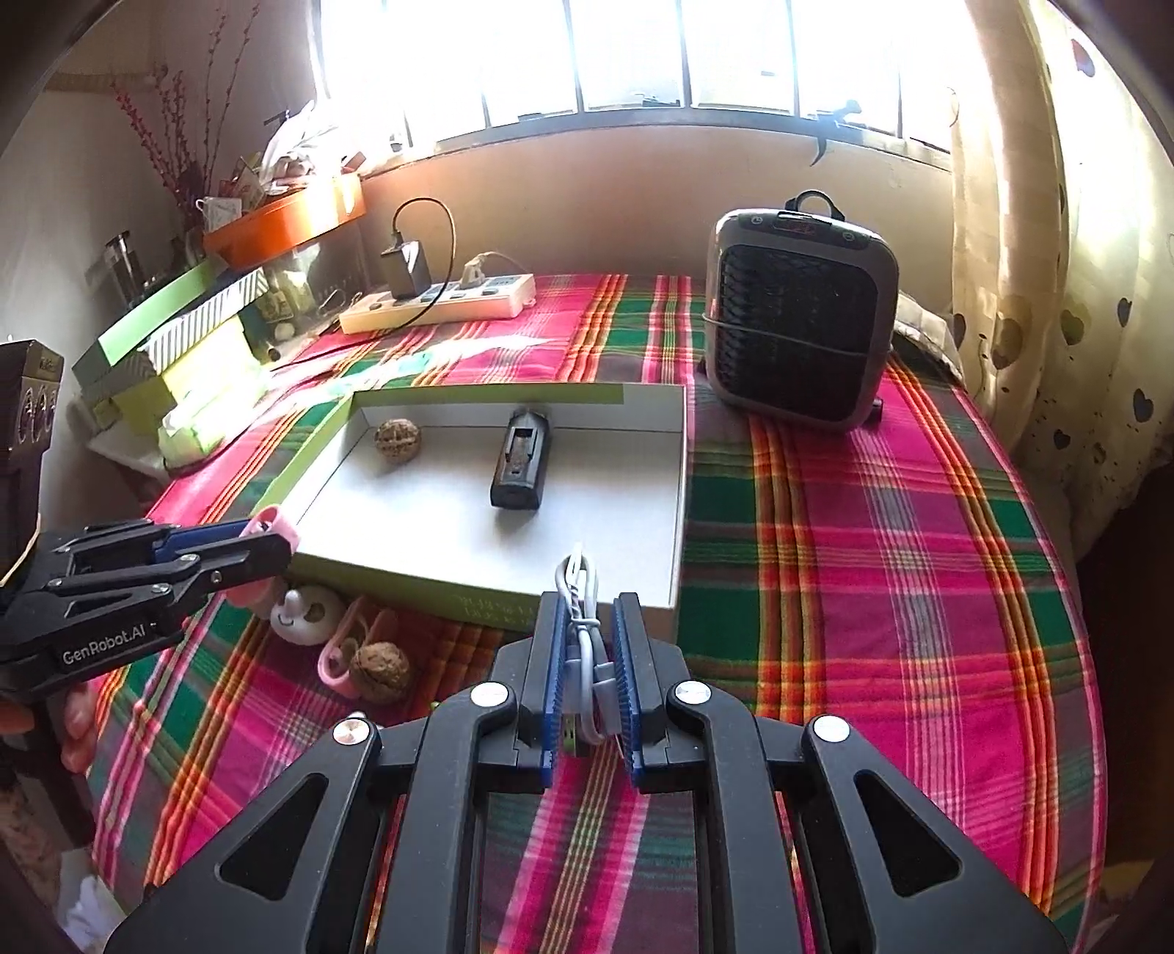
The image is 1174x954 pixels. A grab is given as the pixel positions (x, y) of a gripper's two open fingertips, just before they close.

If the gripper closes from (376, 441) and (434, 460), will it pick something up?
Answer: Yes

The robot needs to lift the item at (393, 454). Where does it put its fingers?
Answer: [[355, 463], [456, 437]]

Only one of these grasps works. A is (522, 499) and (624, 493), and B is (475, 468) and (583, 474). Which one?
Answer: B

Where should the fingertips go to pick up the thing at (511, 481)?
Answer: [[490, 467], [566, 467]]

